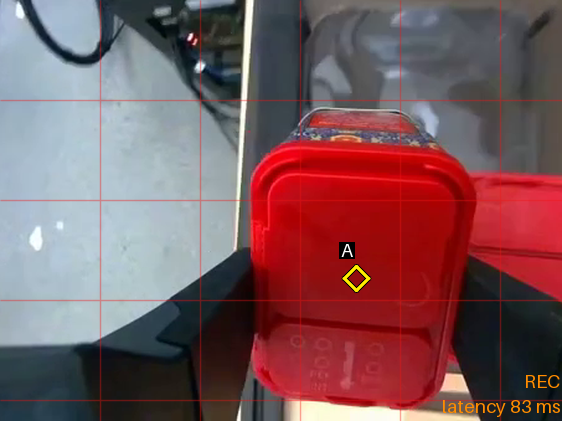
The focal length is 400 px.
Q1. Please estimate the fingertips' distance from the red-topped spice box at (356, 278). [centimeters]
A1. 2.2

